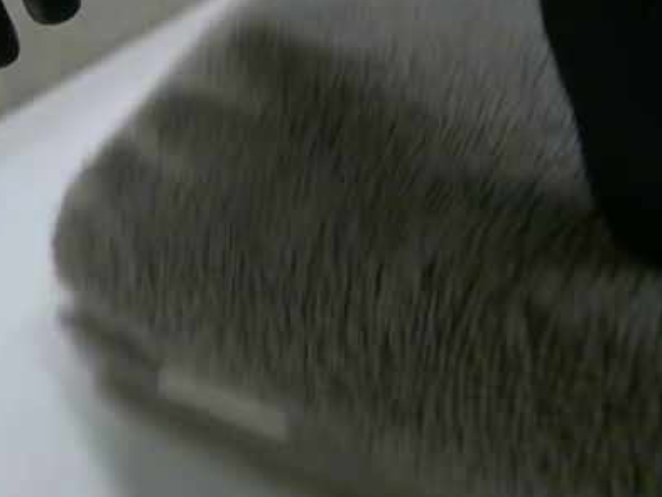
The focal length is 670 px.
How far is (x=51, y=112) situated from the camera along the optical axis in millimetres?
517

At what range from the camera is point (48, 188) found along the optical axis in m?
0.364

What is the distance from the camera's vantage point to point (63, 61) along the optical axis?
0.608 m

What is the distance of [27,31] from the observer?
0.579 meters

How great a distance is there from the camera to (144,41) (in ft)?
2.039

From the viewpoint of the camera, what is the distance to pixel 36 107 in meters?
0.565
